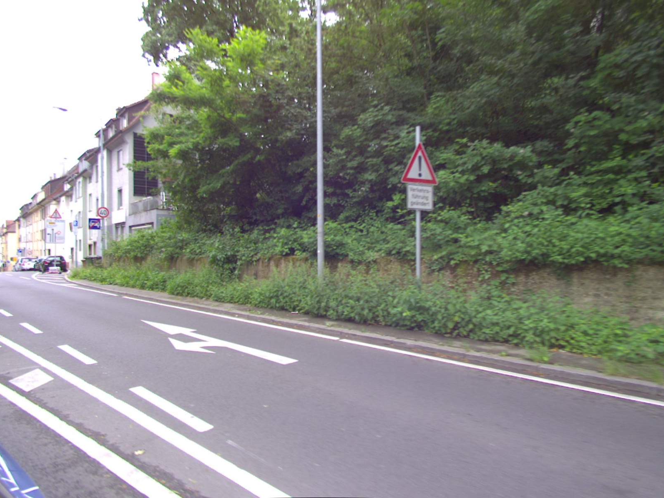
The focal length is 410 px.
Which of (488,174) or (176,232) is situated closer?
(488,174)

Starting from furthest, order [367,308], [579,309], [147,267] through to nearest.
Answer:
[147,267] → [367,308] → [579,309]

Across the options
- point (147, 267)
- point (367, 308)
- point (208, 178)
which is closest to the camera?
point (367, 308)

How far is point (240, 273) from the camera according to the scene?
12.5 m

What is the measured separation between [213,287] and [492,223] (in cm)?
789

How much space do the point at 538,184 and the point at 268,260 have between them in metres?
7.04

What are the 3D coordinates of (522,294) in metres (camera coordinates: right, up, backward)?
(3.18, -0.74, -6.99)

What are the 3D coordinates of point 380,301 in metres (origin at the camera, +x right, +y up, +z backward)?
(0.92, -0.96, -7.89)

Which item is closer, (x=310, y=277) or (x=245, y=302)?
(x=310, y=277)

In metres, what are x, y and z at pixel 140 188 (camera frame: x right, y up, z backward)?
(-14.21, 4.33, -30.39)

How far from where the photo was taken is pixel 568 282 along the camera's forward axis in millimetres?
6562

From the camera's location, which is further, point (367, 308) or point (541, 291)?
point (367, 308)

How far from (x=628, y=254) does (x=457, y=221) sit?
344 cm

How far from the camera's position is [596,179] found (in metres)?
7.75

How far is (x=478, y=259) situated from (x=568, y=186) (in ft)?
7.36

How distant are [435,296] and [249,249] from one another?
7.51m

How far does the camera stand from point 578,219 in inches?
290

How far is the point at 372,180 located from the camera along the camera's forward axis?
36.1 ft

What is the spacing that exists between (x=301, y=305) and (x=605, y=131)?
22.0ft

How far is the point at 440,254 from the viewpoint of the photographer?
8.19m

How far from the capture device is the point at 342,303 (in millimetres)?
8569

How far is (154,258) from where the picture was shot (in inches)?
661

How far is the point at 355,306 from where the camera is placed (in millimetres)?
8204
